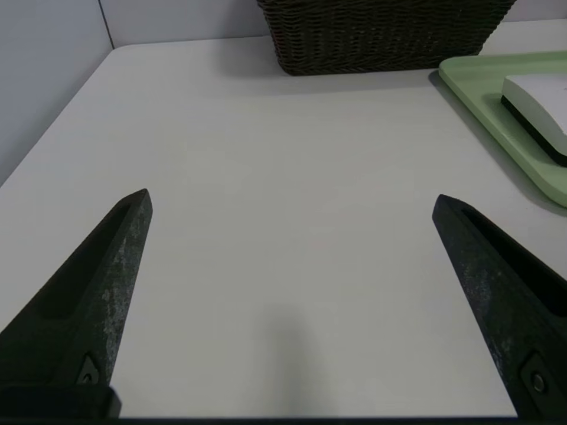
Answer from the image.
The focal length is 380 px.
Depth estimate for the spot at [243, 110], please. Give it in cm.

39.7 centimetres

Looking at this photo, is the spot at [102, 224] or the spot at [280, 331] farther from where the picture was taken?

the spot at [280, 331]

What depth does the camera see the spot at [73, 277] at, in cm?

8.0 centimetres

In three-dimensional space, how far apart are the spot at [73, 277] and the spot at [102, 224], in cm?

2.1 centimetres

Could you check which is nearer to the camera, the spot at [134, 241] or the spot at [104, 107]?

the spot at [134, 241]

